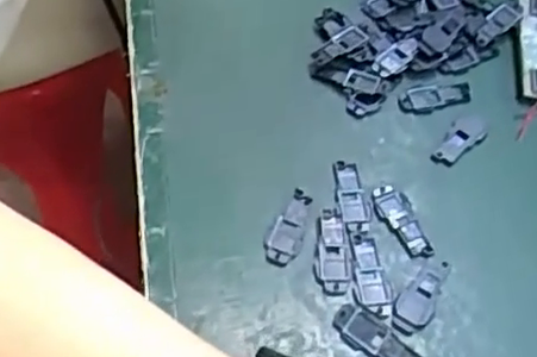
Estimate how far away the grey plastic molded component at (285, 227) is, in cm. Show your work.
Edges: (309, 196), (271, 263)
True size: about 3.7 cm
Apparent size = sqrt((309 - 271)^2 + (263 - 196)^2) = 77 px
Focal length: about 780 px
Depth = focal length * true size / apparent size = 780 * 3.7 / 77 = 37.5 cm
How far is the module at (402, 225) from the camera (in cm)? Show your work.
Edges: (380, 185), (424, 257)
True size: about 4.0 cm
Apparent size = sqrt((424 - 380)^2 + (257 - 185)^2) = 84 px
Depth = focal length * true size / apparent size = 780 * 4.0 / 84 = 37.1 cm
